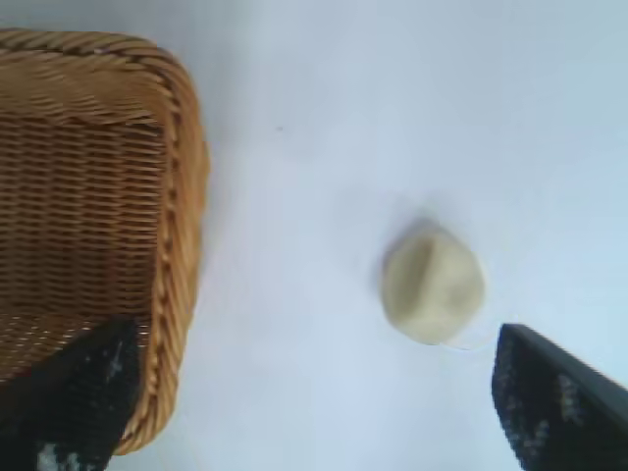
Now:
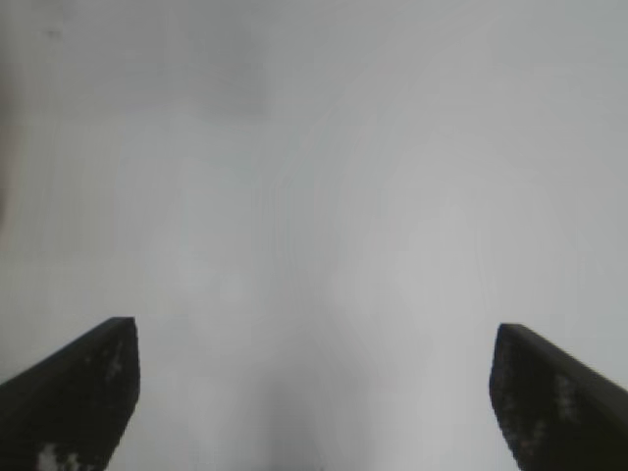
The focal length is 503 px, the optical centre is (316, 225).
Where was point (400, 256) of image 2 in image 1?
hidden
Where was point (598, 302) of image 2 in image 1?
out of view
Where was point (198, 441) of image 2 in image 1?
out of view
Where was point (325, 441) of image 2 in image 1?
out of view
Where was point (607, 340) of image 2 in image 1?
out of view
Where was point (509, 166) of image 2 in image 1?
out of view
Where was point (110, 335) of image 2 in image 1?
on the gripper
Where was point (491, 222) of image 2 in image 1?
out of view
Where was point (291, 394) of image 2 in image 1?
out of view
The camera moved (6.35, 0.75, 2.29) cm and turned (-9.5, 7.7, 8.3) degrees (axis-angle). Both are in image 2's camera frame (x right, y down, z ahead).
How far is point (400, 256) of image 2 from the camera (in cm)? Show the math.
Match in image 1: hidden, so can't triangulate
Depth ≈ 31.1 cm
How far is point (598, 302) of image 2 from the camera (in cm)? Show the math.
Match in image 1: out of view, so can't triangulate
Depth ≈ 32.3 cm
